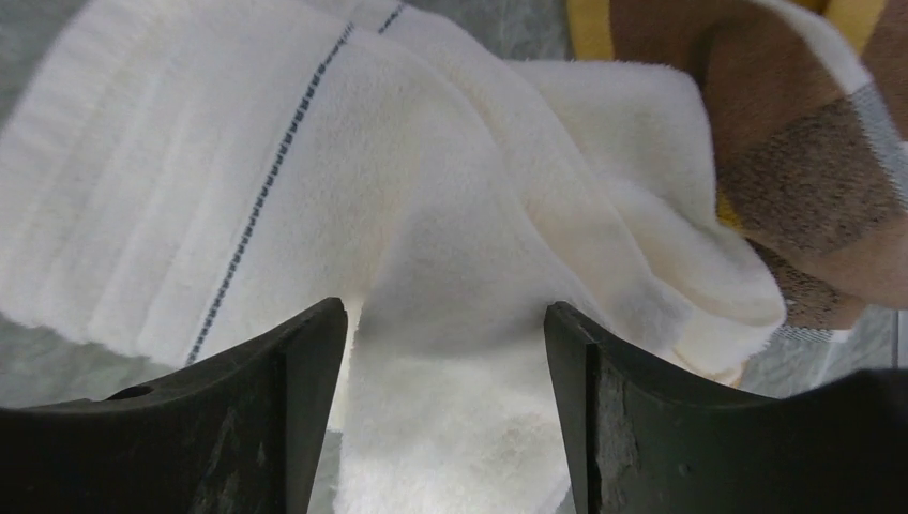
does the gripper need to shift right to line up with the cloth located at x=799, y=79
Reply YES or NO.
YES
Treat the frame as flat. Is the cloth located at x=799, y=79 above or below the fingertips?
The cloth located at x=799, y=79 appears above the fingertips in the frame.
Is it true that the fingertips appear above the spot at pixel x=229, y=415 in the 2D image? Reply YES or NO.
YES.
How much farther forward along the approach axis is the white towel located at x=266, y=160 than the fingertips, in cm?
3.3 cm from the fingertips.
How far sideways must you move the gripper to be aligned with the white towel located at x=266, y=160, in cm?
About 5.5 cm to the left.
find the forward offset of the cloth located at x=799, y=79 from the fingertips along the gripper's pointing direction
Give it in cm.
I'd say 4.9 cm.
